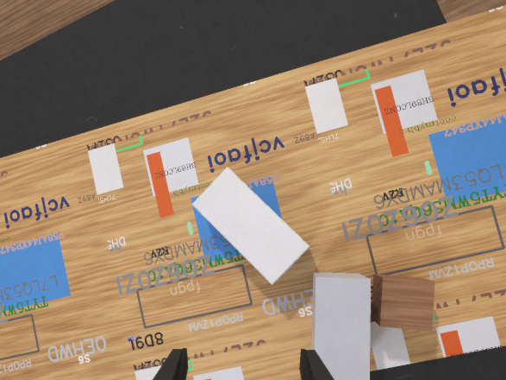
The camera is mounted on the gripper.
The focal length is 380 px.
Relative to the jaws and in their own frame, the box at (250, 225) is 0 in right, 0 in up and 4 in forward.
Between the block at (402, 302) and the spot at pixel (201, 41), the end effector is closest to the block at (402, 302).
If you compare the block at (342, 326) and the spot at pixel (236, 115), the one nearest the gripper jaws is the block at (342, 326).
